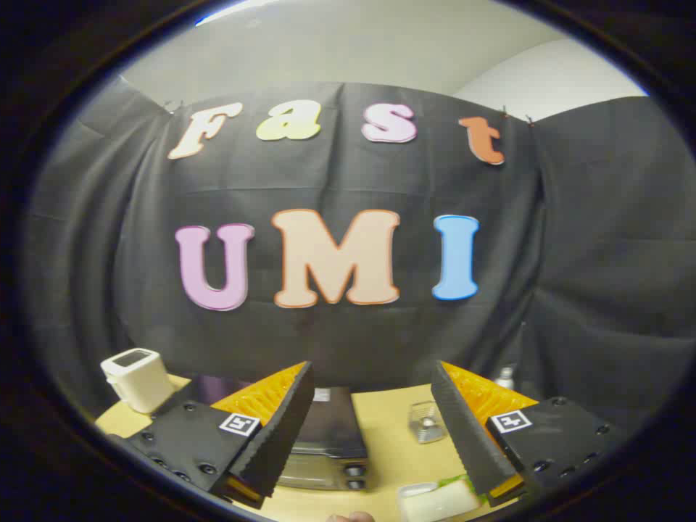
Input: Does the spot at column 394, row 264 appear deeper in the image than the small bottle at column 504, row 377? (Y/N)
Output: Y
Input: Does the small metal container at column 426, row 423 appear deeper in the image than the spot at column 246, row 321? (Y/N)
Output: N
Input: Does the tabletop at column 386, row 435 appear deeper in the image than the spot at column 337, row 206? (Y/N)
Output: N
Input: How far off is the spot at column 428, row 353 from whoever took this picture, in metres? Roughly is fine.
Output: Maybe 0.72 metres.
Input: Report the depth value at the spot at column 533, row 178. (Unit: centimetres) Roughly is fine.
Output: It's about 74 centimetres away.
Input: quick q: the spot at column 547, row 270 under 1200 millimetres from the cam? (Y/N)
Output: Y
